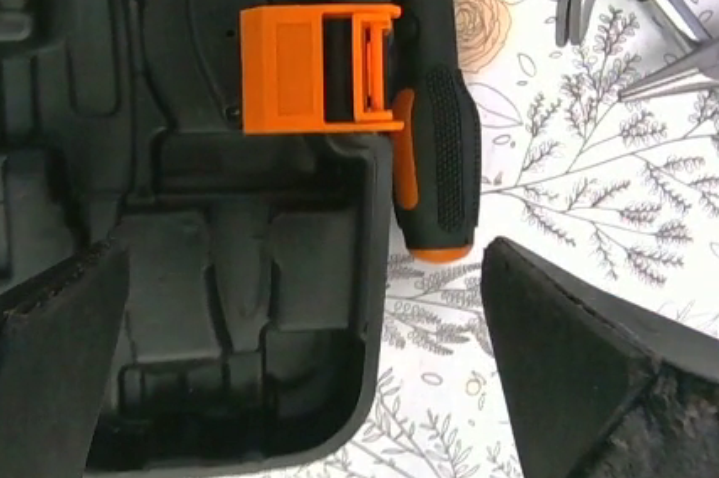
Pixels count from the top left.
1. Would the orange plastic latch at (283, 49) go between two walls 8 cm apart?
yes
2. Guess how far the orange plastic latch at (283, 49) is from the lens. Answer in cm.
18.5 cm
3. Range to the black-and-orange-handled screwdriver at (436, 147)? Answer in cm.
20.7 cm
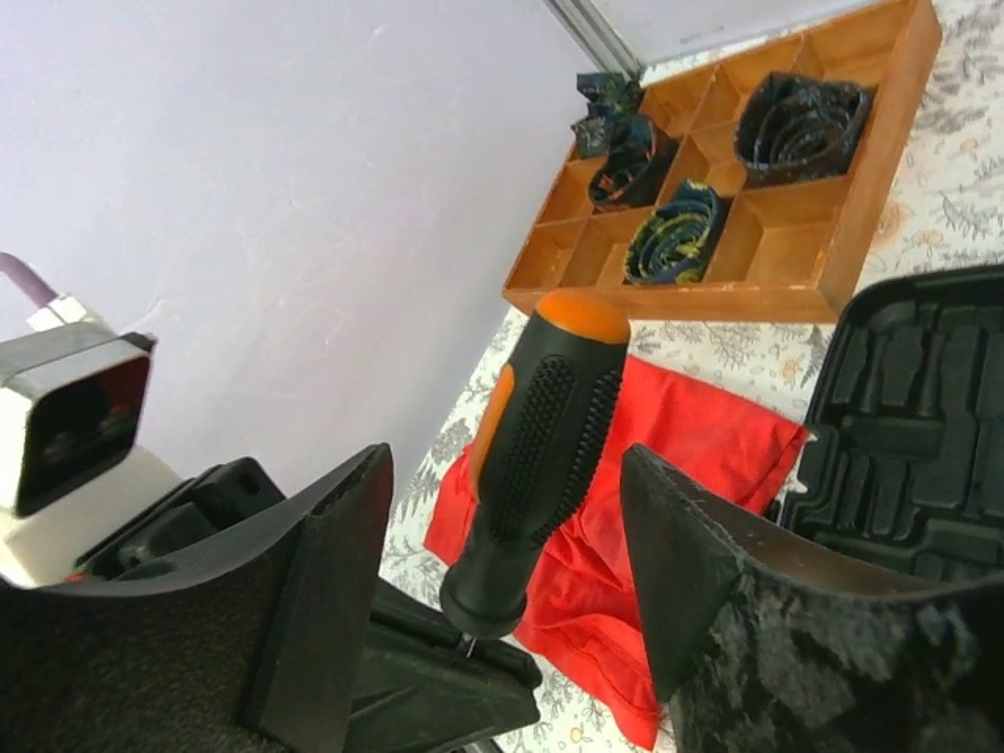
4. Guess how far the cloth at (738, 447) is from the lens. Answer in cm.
39.8 cm
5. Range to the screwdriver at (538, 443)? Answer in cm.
13.6 cm
